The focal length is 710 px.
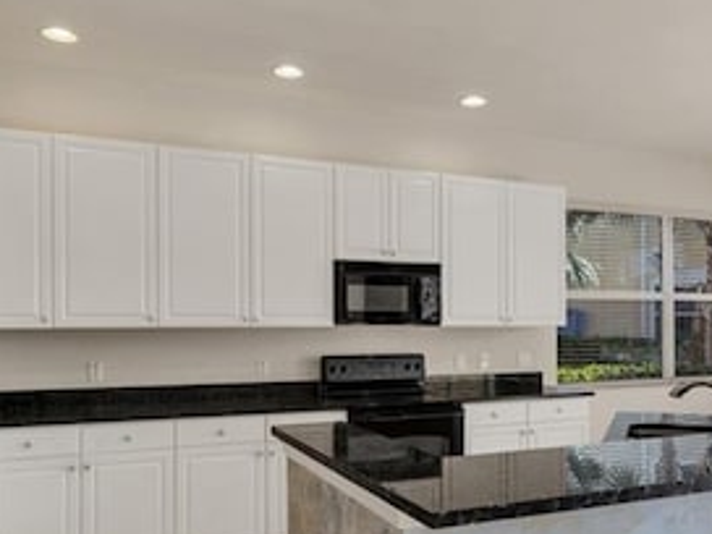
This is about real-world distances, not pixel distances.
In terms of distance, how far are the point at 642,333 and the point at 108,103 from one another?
4541mm

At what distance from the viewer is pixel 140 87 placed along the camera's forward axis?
458 cm

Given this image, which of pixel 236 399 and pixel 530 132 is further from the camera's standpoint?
pixel 530 132

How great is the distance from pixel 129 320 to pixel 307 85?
1.82 m

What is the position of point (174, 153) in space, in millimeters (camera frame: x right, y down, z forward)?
(-1018, -629, 4232)

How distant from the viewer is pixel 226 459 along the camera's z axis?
3932 mm

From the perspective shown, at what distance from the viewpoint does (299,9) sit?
11.5 ft

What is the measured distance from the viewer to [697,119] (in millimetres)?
5090

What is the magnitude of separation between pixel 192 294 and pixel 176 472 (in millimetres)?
1018

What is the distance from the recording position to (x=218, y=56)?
4.13 meters

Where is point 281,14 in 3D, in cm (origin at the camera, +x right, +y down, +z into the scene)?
(-34, -119, 357)

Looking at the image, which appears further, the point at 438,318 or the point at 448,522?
the point at 438,318

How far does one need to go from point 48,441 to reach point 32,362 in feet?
2.38

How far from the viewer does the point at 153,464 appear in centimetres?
379

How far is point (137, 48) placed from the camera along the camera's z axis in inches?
160

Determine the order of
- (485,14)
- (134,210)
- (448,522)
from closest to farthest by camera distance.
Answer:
(448,522) < (485,14) < (134,210)

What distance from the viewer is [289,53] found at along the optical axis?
4067 mm

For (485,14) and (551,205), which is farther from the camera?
(551,205)

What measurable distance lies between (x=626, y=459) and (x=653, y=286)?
4.95 m

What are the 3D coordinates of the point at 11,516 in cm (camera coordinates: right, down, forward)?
(-167, 124, 352)

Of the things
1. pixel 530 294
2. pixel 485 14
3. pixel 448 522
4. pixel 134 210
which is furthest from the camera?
pixel 530 294

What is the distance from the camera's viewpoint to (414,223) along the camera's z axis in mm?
4749

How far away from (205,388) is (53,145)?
1.64 metres
